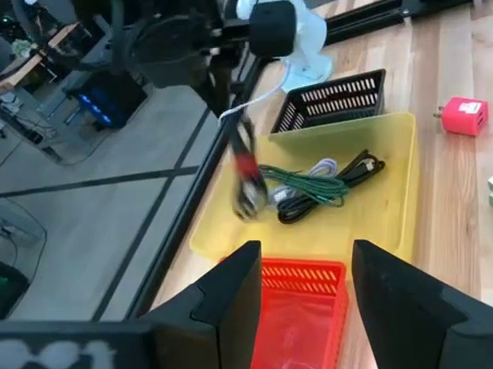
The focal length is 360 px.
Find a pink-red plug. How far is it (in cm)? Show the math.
Pixel: (464, 115)
Opposite edges: (440, 112), (488, 120)
Apparent size = √((488 - 440)² + (120 - 112)²) = 49 px
Real size ≈ 5.4 cm
Distance = focal length · real size / apparent size = 360 · 5.4 / 49 = 39.7 cm
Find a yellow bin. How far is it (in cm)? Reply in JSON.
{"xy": [376, 217], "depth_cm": 40.5}
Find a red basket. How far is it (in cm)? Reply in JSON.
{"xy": [303, 294], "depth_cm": 38.2}
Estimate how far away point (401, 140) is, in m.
0.422
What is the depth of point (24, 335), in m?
0.035
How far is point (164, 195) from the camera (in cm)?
217.3
